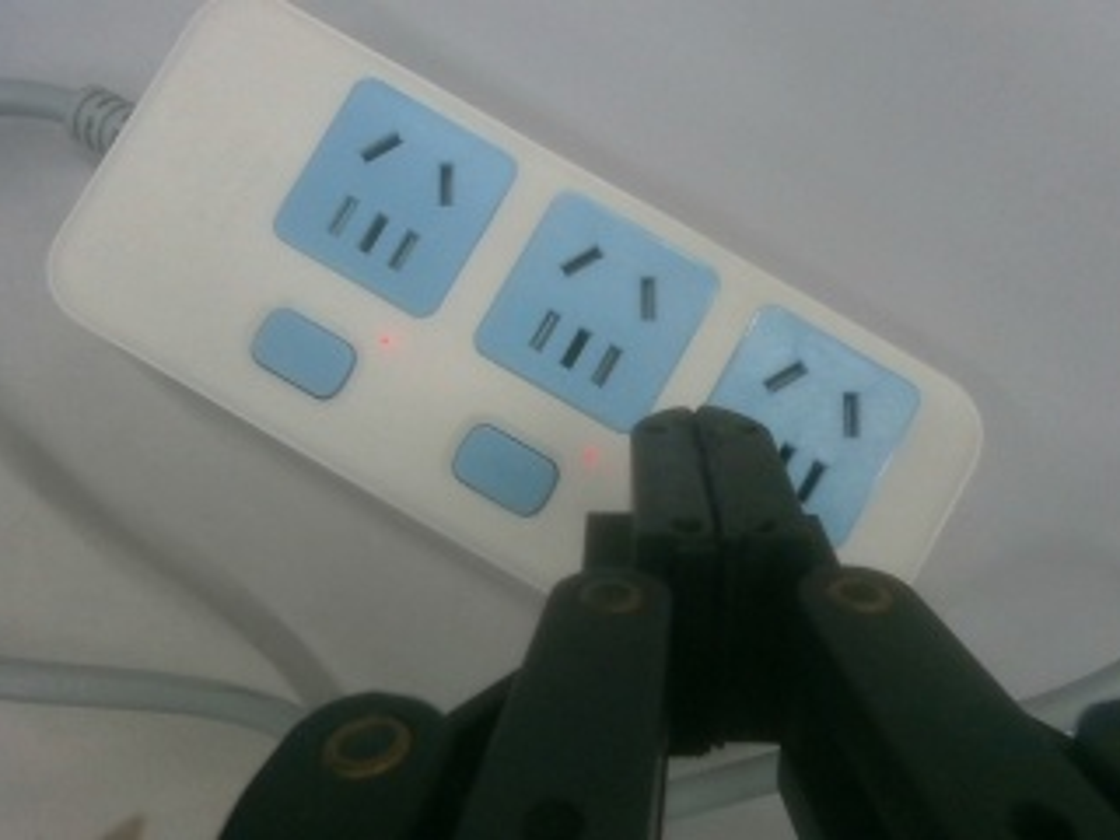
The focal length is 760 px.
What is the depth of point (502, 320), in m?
0.136
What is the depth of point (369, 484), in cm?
13.6
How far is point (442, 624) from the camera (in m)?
0.163
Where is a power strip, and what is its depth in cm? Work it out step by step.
Pixel: (334, 250)
Edges: (422, 518), (610, 186)
Apparent size = √((610 - 422)² + (518 - 186)²) = 382 px
Actual size ≈ 6.9 cm
Depth = focal length × actual size / apparent size = 760 × 6.9 / 382 = 13.7 cm
